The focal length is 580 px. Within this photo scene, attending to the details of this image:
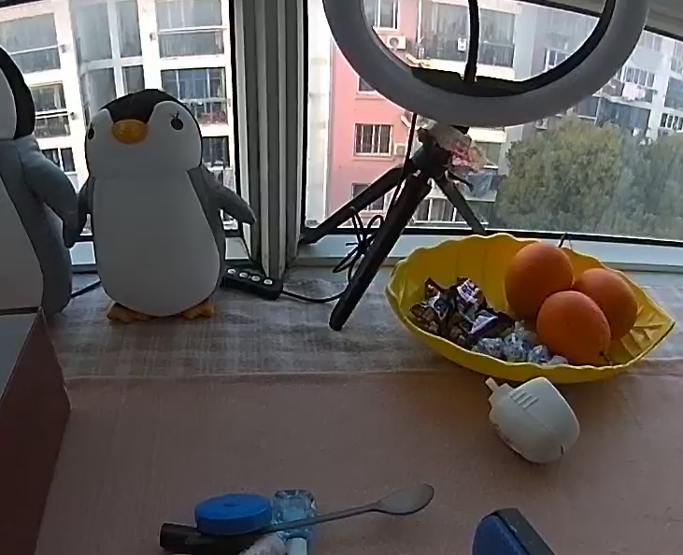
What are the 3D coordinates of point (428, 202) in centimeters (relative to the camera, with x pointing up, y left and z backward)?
(8.9, -10.4, -67.8)

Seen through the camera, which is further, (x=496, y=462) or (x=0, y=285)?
(x=0, y=285)

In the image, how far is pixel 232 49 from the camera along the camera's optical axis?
1.745ft

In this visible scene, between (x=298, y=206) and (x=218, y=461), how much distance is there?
29.4cm

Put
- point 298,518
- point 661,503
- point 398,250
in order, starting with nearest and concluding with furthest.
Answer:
point 298,518, point 661,503, point 398,250

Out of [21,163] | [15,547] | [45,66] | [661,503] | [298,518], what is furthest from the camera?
[45,66]

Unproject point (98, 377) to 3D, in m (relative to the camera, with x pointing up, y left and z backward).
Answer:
(-0.085, 0.207, -0.459)

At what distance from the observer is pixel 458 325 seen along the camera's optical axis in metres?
0.526

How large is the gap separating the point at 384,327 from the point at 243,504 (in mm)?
258

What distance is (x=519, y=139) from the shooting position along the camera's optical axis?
25.44 inches

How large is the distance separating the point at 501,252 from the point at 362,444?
0.289m

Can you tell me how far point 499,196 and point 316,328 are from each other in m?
0.295

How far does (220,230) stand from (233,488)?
0.249 m

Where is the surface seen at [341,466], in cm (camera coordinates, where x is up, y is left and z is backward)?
(-13.7, -0.3, -40.7)

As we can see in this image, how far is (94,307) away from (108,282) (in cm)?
5.2

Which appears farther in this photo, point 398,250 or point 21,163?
point 398,250

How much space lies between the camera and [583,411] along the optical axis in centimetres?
47.7

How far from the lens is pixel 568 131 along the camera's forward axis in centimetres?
64.8

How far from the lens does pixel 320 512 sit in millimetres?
370

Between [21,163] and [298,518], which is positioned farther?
[21,163]

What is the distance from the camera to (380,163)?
0.621 m

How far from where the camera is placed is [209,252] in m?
0.523

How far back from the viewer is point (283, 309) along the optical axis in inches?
22.44
